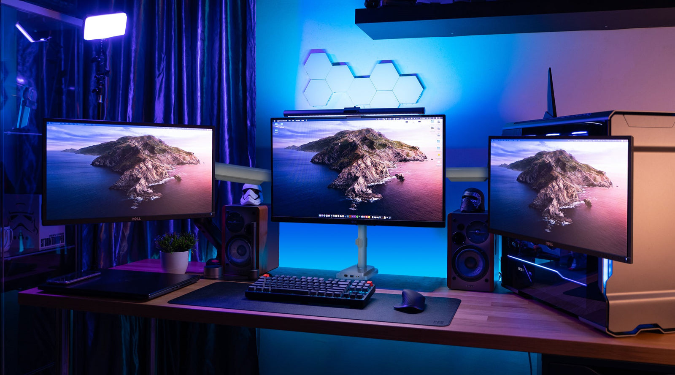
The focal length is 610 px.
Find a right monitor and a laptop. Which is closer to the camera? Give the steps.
Right monitor: at (563, 192), depth ≈ 155.9 cm
Laptop: at (124, 284), depth ≈ 178.8 cm
Depths: 155.9 < 178.8
Closer to the camera: right monitor
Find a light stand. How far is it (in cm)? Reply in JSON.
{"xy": [100, 80], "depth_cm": 206.1}
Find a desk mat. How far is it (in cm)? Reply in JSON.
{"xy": [371, 309], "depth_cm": 163.4}
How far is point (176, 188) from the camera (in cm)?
194.5
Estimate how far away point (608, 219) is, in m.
1.454
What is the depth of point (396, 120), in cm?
192.6
